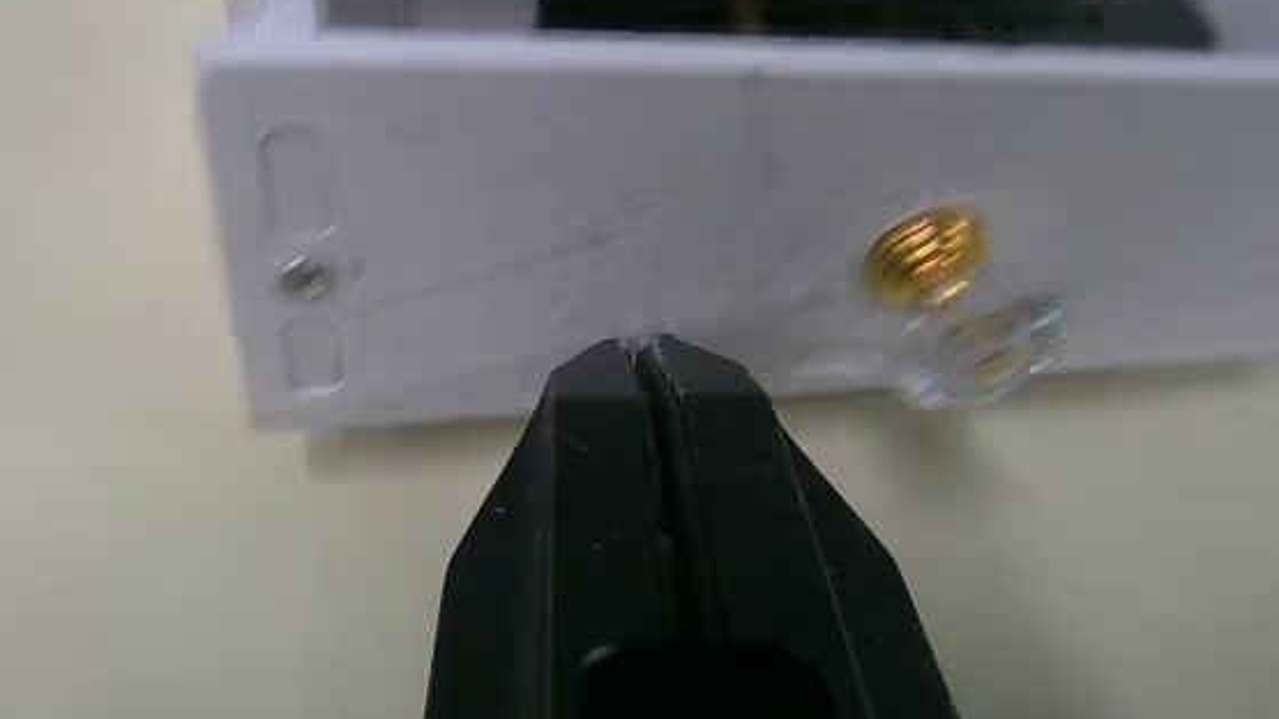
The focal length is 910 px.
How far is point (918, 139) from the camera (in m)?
0.085
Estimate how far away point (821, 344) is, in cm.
10.3
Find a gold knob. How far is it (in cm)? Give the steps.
Location: (929, 247)
Edge pixels: (898, 306), (953, 205)
Size in the image = √((953 - 898)² + (306 - 205)²) = 115 px
Actual size ≈ 1.2 cm
Depth = focal length · actual size / size in the image = 910 · 1.2 / 115 = 9.5 cm
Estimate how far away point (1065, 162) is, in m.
0.090
